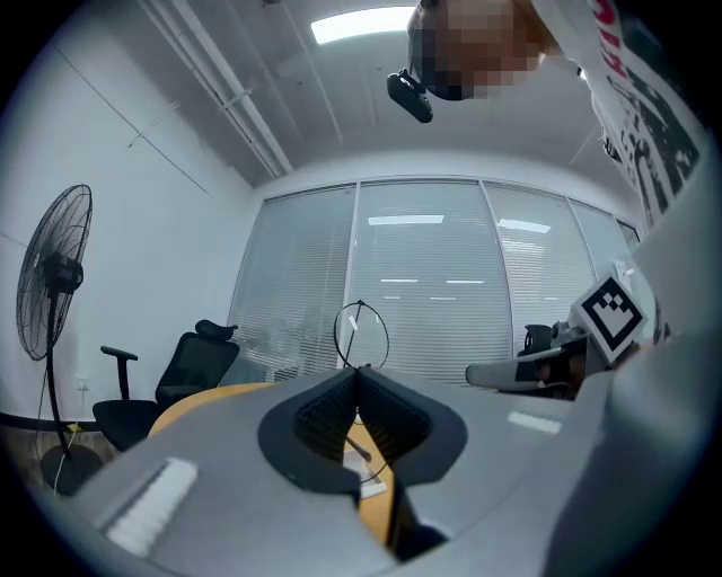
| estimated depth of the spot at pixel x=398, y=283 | 43.5 inches |
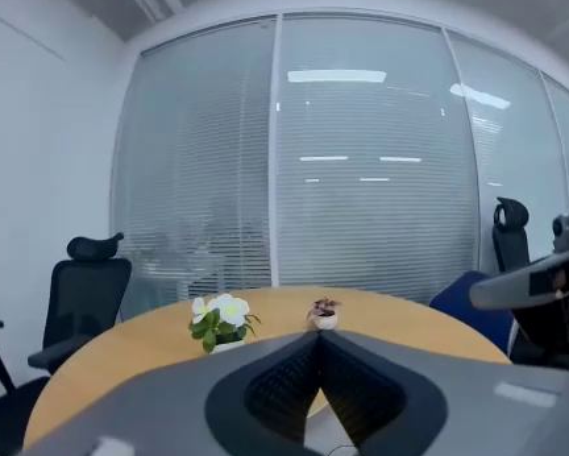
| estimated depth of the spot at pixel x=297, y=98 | 36.7 inches |
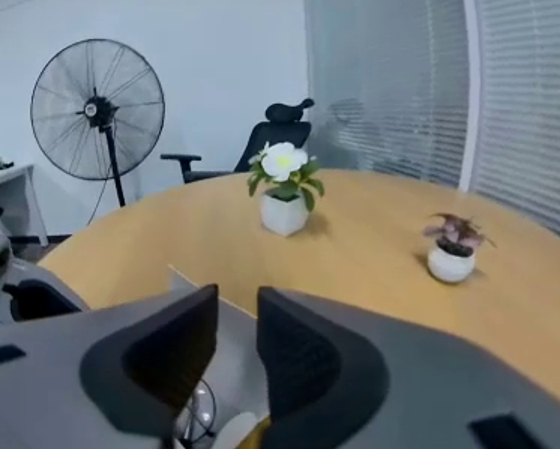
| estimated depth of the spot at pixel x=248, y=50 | 48.2 inches |
